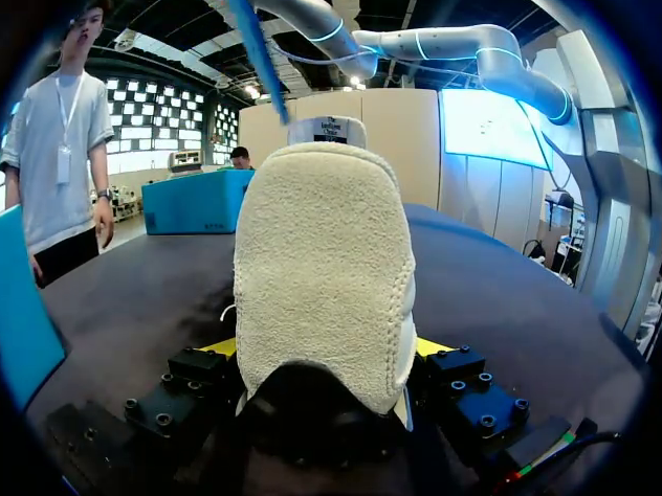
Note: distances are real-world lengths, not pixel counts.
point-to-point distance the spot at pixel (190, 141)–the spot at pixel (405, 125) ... 6.20 m
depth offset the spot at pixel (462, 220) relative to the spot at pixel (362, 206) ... 1.97 m
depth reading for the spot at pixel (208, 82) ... 4.35 m
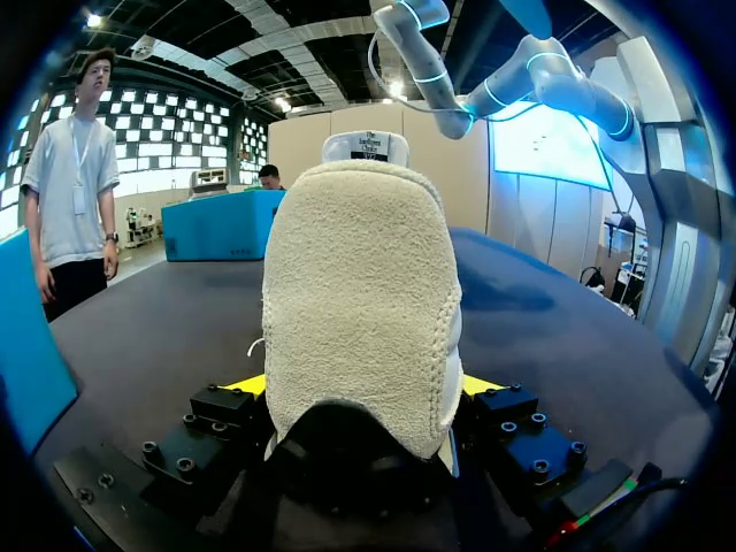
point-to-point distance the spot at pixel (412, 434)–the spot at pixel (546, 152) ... 2.14 m
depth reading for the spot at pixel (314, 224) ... 0.07 m
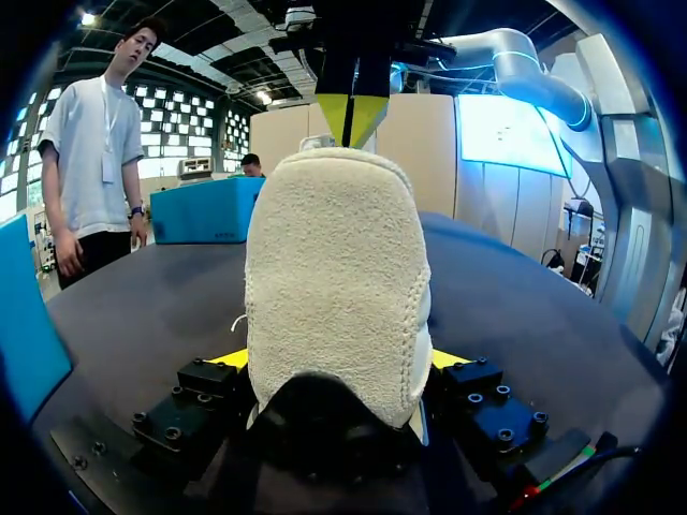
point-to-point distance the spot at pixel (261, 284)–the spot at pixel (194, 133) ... 7.32 m
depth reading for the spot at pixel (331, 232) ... 0.06 m
